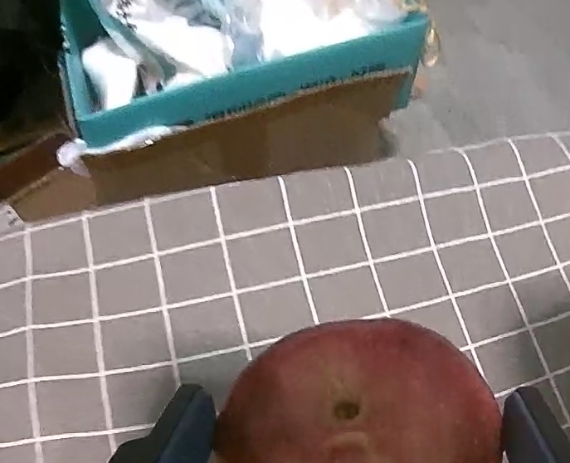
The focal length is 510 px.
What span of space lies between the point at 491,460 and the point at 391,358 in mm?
34

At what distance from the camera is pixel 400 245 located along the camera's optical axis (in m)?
0.30

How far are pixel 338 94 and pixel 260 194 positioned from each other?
23.2cm

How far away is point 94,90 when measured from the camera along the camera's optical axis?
1.643ft

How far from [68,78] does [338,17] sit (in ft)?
0.88

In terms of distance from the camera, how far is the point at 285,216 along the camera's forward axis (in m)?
0.30

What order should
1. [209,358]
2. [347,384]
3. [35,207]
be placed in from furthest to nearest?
[35,207]
[209,358]
[347,384]

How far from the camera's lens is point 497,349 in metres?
0.27

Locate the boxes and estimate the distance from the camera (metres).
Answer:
(235,89), 0.438 metres

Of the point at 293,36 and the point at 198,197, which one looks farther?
the point at 293,36

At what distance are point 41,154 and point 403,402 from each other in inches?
28.13

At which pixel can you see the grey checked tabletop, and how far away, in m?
(276,263), 0.295 m

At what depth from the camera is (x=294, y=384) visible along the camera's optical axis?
0.09m

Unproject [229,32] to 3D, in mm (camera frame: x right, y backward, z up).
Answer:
(-59, -476, 196)

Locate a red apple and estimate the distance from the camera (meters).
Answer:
[359, 445], 0.088 meters

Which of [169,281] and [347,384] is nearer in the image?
[347,384]

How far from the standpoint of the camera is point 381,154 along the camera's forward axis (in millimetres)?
846

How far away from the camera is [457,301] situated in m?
0.29

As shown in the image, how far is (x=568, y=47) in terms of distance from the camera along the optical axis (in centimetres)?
106.1

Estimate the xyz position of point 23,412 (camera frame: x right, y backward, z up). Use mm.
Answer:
(-143, -234, -93)
